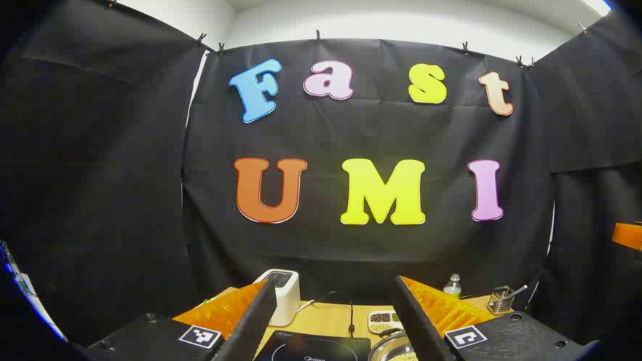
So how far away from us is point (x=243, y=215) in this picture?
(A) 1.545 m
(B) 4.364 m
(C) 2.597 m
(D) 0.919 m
D

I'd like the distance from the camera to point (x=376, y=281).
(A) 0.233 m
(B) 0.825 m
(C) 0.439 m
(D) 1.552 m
B

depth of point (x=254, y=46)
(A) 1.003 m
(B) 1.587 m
A

